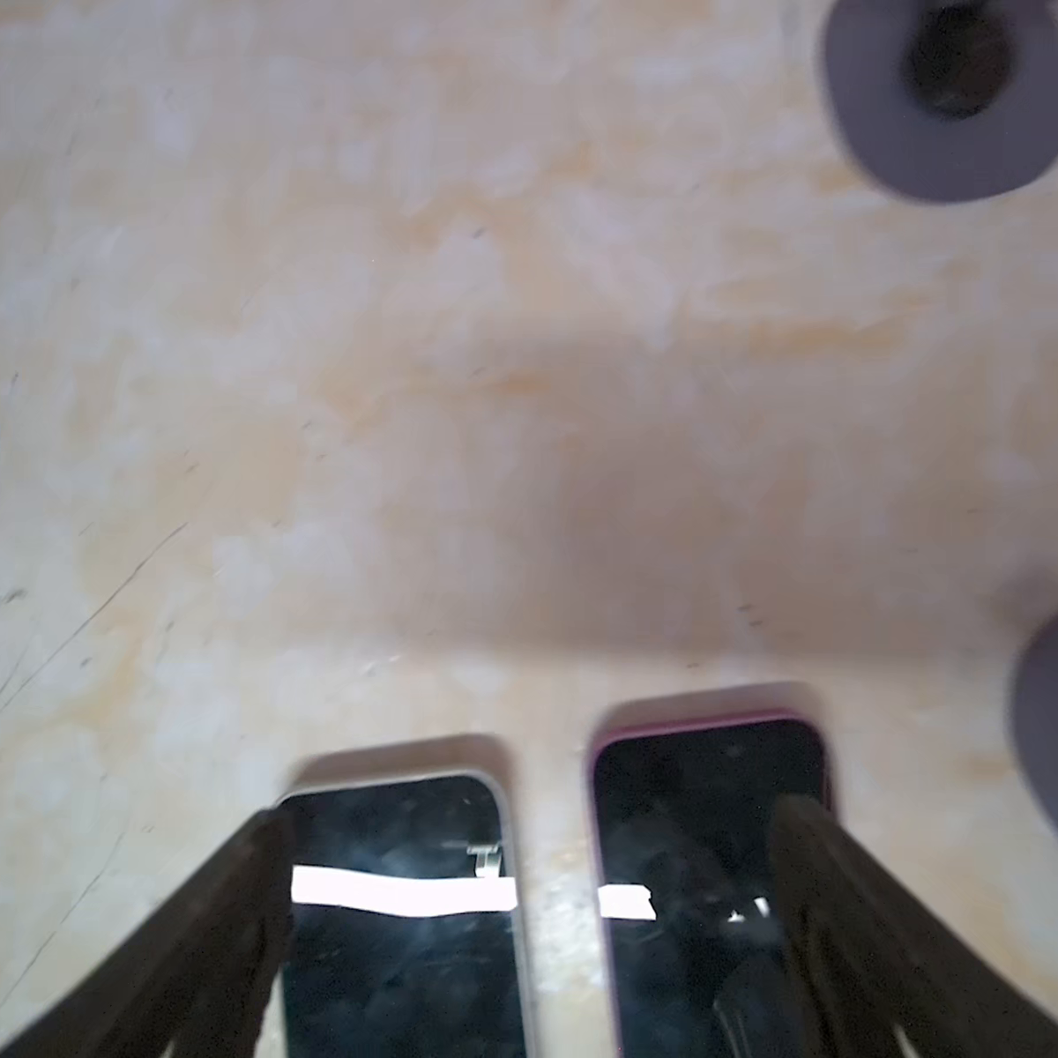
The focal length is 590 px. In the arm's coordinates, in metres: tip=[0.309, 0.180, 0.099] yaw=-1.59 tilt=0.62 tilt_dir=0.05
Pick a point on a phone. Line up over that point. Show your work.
Phone: pixel (690, 784)
Going straight down, the gripper lands at: (544, 745)
Error right in the picture ≈ 0.044 m
Error up in the picture ≈ -0.009 m
Picture right, in the arm's axes = (cos(yaw), sin(yaw)) = (cos(-1.59), sin(-1.59)) = (-0.019, -1.000)
Picture up, in the arm's axes = (-sin(yaw), cos(yaw)) = (1.000, -0.019)
Move = error right · picture right + error up · picture up = 0.044 · (-0.019, -1.000) + (-0.009) · (1.000, -0.019) = (-0.010, -0.044) m
Goal = tip + move = (0.309, 0.180) + (-0.010, -0.044) = (0.299, 0.136) m
Distance to move = √((-0.010)² + (-0.044)²) = 0.045 m
Lined up before moving (within 0.02 m)? 0.045 ≥ 0.02, so no
